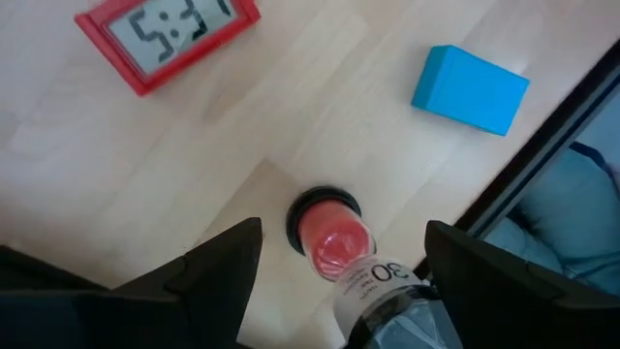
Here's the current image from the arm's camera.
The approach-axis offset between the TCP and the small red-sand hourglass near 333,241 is 39mm.
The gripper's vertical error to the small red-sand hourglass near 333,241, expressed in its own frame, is 28mm down.
